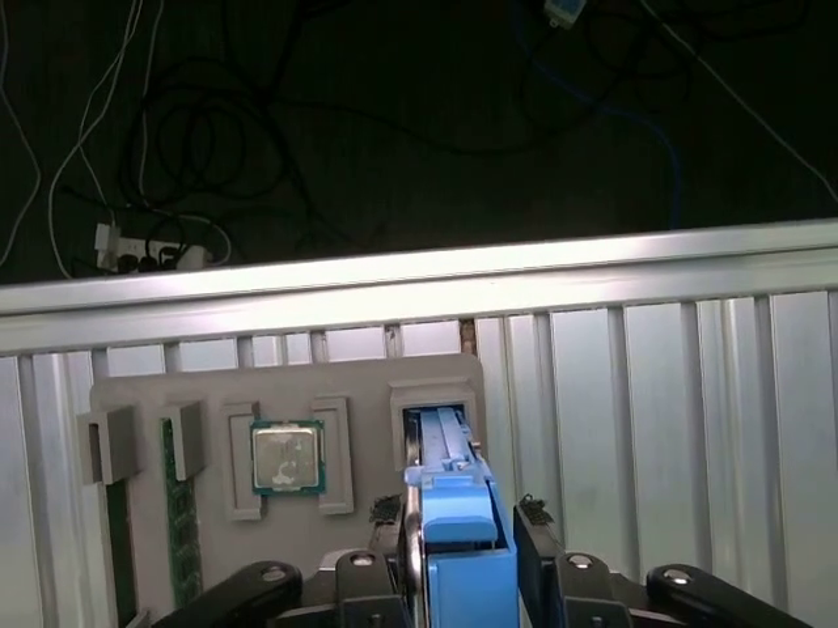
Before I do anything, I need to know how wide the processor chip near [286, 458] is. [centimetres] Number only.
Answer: 3.6
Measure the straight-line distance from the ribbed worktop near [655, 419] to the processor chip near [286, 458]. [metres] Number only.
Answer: 0.193
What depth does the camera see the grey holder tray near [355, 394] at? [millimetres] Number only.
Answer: 267
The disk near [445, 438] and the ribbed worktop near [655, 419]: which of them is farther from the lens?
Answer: ribbed worktop
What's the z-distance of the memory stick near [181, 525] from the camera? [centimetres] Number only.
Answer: 25.1
